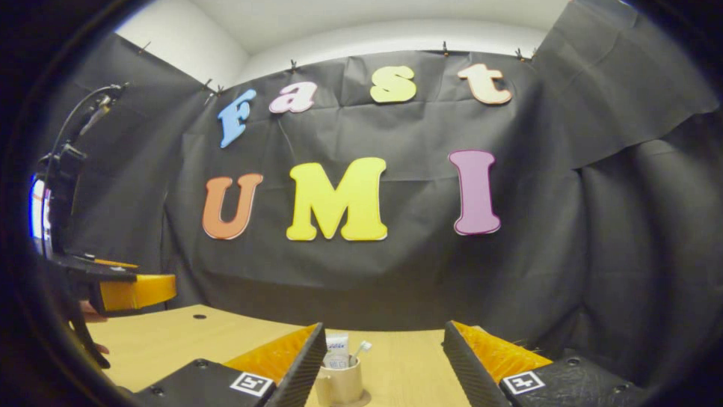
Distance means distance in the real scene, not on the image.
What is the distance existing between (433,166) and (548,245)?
19.31 inches

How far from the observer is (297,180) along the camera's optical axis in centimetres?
89.9

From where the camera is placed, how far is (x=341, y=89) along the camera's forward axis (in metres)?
1.038

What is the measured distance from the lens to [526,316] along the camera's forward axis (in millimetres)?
543

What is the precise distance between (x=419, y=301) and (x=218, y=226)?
89.6 centimetres

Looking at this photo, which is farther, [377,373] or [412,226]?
[412,226]

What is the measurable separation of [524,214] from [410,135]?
51.9cm

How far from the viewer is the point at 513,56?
818mm

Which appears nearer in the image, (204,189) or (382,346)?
(382,346)

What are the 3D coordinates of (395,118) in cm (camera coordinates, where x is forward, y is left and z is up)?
(91.6, -12.8, 39.3)

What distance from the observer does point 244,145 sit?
1.077 metres

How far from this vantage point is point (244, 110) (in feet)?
3.918

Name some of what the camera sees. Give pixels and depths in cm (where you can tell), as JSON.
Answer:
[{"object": "wooden desk", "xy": [414, 392], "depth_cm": 30.5}, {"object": "round brown coaster", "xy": [357, 403]}, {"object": "toothpaste tube", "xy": [336, 350]}]

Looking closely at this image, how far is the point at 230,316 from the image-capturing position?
0.745 metres

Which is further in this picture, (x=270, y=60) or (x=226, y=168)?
(x=270, y=60)

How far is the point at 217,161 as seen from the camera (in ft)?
3.620

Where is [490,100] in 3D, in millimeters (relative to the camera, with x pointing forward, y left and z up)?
(799, -512, 494)

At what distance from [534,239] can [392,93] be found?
34.28 inches
